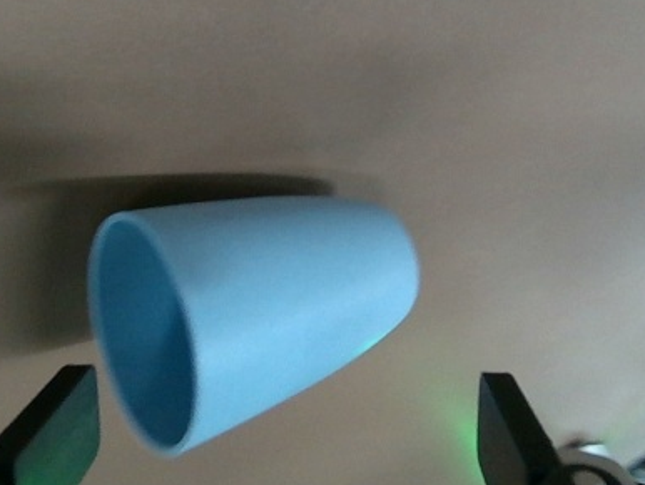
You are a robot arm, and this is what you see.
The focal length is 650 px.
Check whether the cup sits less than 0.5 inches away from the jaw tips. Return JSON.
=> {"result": false}
